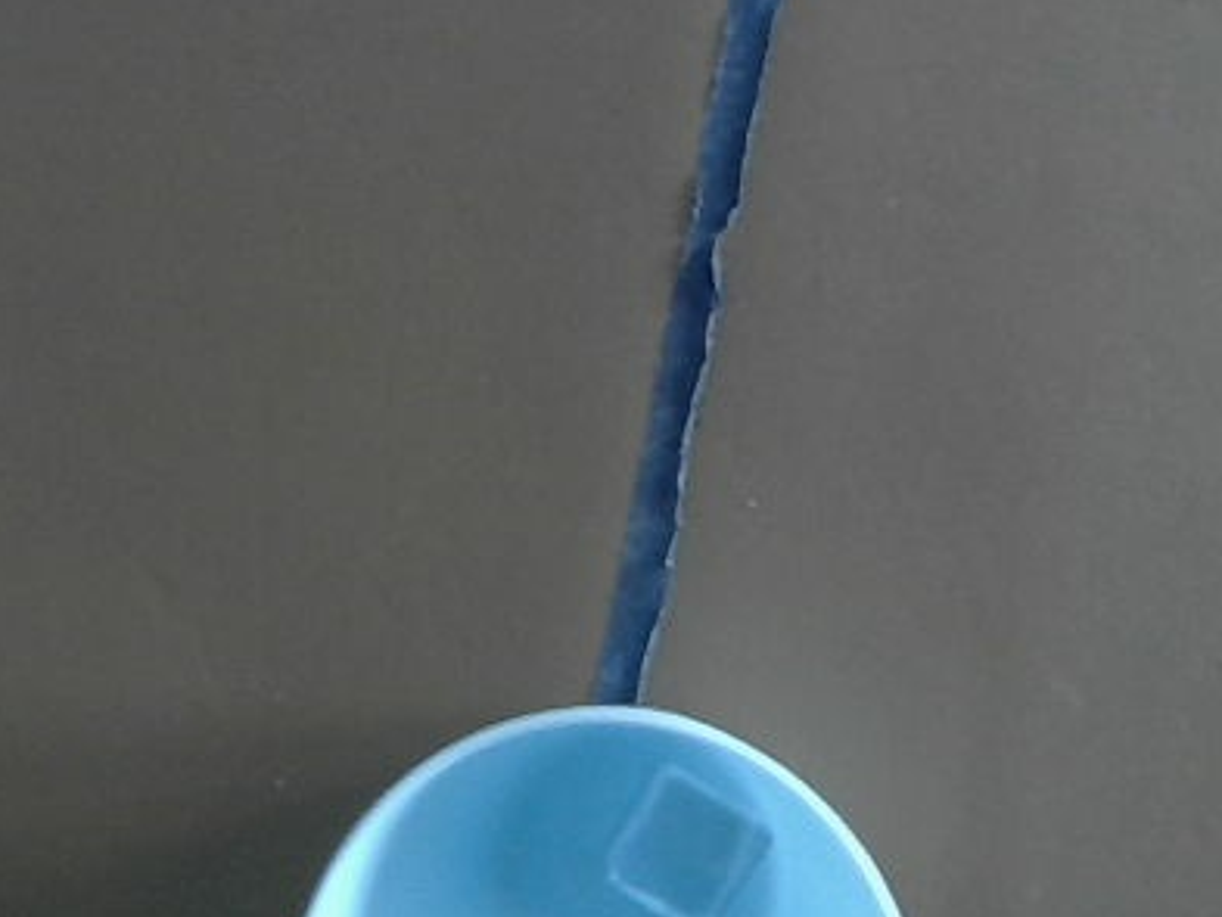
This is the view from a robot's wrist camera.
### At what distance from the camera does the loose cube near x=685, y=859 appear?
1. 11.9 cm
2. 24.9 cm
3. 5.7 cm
2

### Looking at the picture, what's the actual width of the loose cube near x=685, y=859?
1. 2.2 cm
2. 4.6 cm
1

